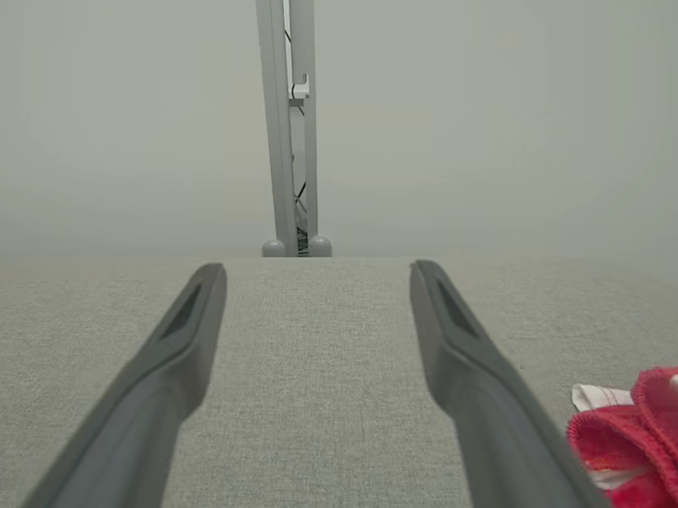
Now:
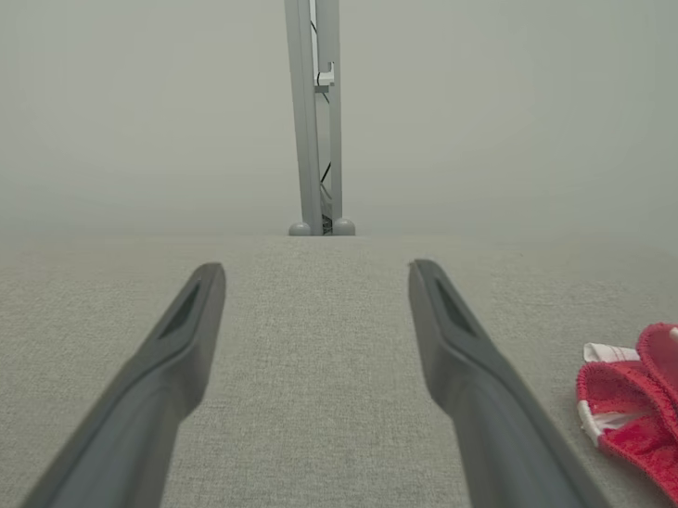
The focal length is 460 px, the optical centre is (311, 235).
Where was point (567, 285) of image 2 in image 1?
[551, 315]
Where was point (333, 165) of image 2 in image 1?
[309, 180]
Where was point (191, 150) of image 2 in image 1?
[159, 163]
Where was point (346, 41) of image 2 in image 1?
[322, 52]
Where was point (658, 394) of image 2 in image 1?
[658, 452]
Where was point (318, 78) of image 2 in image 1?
[293, 90]
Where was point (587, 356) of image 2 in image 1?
[576, 399]
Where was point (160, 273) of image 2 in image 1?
[111, 299]
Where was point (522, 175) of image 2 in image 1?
[503, 193]
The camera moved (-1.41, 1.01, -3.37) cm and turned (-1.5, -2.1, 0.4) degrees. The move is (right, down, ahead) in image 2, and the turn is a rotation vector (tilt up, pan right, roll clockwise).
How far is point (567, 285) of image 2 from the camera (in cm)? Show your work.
In image 1: (551, 315)
Lens distortion: small
With the camera's turn undone = (551, 315) rotated by (1.5, 2.1, -0.4) degrees = (572, 302)
Shift in y = 302 - 285 = 17 px
Pixels from centre = 302 - 235 = 67 px
Depth = (focal length * move down - pixels from centre * move ahead) / shift = (460 * 1.01 - 67 * (-3.37)) / 17 = (464.6 - (-225.79)) / 17 = 690.39 / 17 = 40.6 cm
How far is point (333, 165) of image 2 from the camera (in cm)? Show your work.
In image 1: (309, 180)
Lens distortion: small
With the camera's turn undone = (309, 180) rotated by (1.5, 2.1, -0.4) degrees = (325, 168)
Shift in x = 325 - 333 = -8 px, too small to triangulate
Estimated depth: about 77.3 cm
